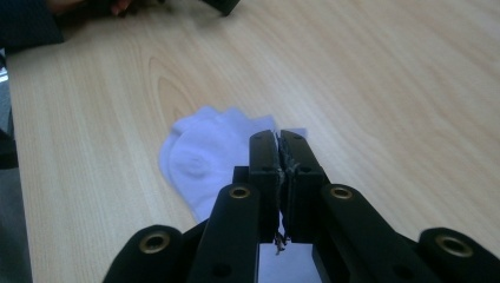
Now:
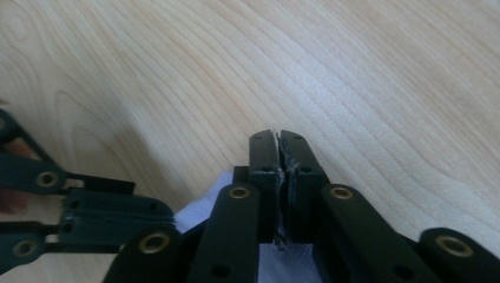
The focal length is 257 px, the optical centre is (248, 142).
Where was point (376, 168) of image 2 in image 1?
[335, 126]
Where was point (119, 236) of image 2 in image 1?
moved
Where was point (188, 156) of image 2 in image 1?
[229, 104]
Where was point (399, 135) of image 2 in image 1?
[349, 113]
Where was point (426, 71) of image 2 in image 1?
[367, 86]
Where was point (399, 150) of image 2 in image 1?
[348, 120]
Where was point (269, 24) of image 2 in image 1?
[287, 47]
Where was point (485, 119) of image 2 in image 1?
[393, 113]
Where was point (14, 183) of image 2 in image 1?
moved
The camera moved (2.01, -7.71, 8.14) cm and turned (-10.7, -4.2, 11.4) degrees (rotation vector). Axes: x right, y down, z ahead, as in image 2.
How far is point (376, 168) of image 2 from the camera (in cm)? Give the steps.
Match in image 1: (335, 126)
Lens distortion: small
With the camera's turn undone = (335, 126) rotated by (10.7, 4.2, -11.4) degrees = (350, 56)
Parallax in y = 56 - 168 = -112 px
Pixels from centre = 56 - 142 = -86 px
Depth = (focal length × move down - pixels from centre × move ahead) / parallax = (257 × (-7.71) - (-86) × 8.14) / (-112) = (-1981.47 - (-700.04)) / (-112) = -1281.43 / (-112) = 11.4 cm
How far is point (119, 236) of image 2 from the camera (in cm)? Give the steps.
Match in image 1: it moved, so can't triangulate
Depth ≈ 9.2 cm
